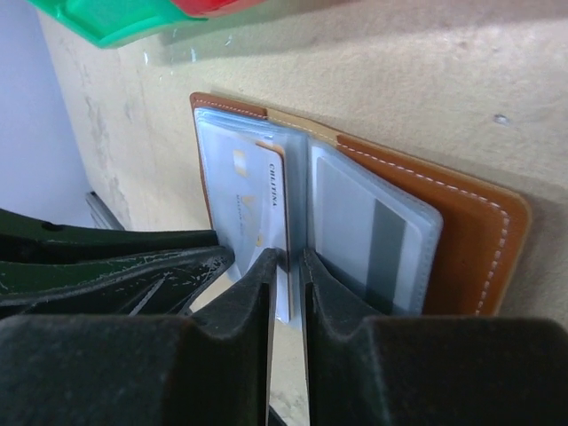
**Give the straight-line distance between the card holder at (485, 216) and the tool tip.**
3.3 in

